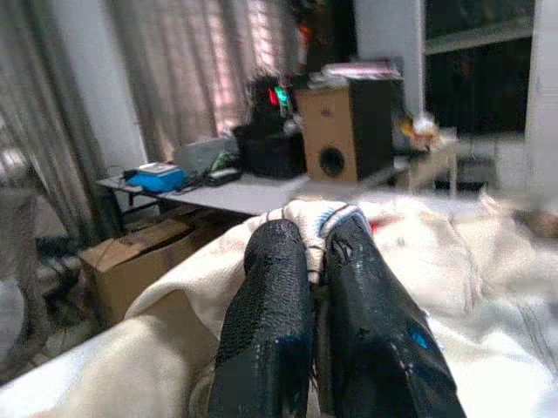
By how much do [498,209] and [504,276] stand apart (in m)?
0.197

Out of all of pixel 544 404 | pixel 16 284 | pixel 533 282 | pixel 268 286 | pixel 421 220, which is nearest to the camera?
pixel 268 286

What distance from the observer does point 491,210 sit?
0.609 meters

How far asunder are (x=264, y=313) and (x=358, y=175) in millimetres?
1114

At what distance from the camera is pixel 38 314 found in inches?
41.81

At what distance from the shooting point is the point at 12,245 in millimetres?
1044

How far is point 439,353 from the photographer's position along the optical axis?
0.063m

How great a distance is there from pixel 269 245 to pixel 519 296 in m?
0.408

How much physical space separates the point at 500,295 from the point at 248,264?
40.5cm

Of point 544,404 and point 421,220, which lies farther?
point 421,220

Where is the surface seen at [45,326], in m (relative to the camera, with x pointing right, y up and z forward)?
(-0.721, -0.358, 1.073)

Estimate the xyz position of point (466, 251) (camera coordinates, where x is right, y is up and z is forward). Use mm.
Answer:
(271, -61, 518)

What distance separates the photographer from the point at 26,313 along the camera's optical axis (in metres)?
1.025

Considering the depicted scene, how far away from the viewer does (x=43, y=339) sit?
1065 millimetres

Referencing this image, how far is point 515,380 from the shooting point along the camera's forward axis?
316mm

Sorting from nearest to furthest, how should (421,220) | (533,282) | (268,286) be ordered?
(268,286), (533,282), (421,220)

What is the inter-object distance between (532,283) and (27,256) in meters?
1.236

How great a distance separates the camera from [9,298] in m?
0.992

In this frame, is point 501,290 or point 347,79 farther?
point 347,79

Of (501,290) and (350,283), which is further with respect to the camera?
(501,290)

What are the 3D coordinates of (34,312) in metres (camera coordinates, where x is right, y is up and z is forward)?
(-0.743, -0.307, 1.055)

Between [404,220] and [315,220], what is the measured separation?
568 mm

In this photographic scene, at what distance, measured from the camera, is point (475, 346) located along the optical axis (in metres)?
0.349
